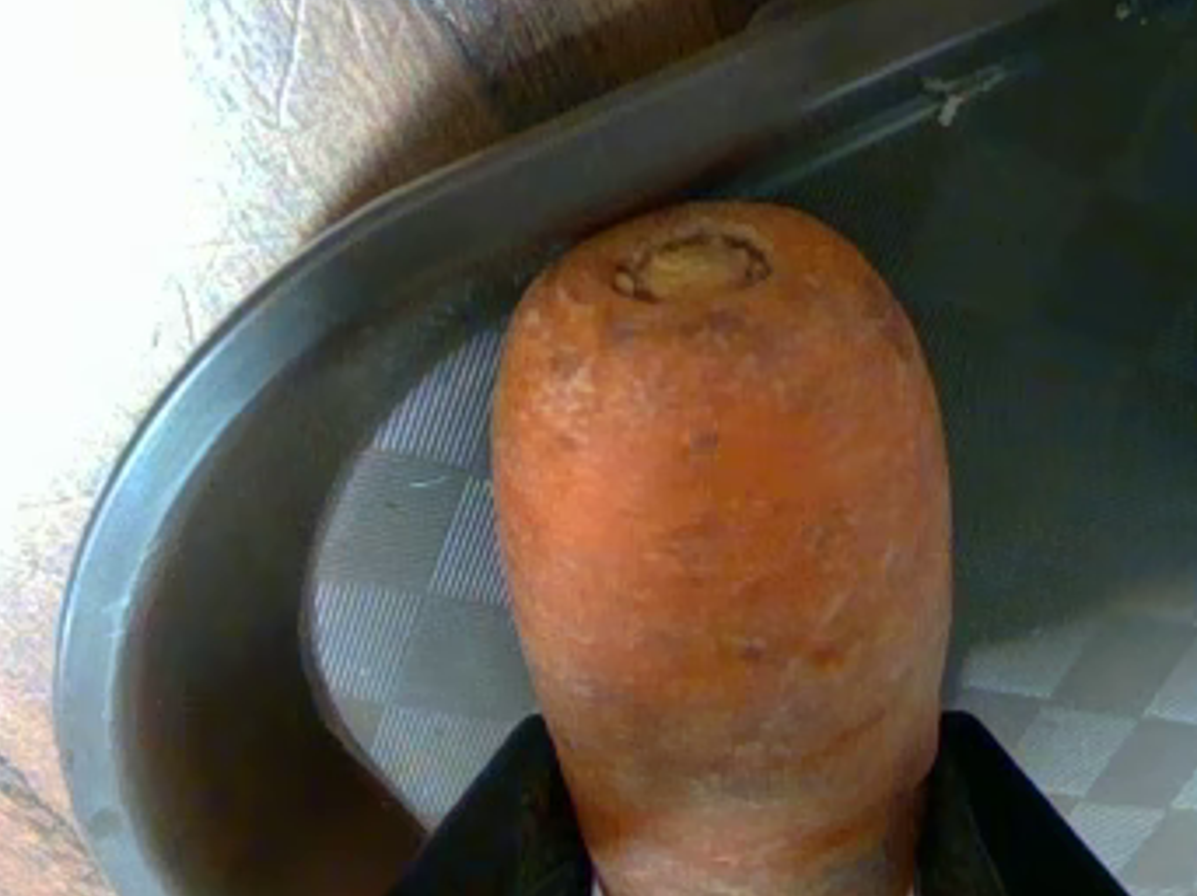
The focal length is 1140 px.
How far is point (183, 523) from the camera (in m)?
0.08
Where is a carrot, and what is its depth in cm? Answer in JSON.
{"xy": [719, 411], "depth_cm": 6.3}
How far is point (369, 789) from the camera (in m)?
0.10
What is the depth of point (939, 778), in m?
0.08
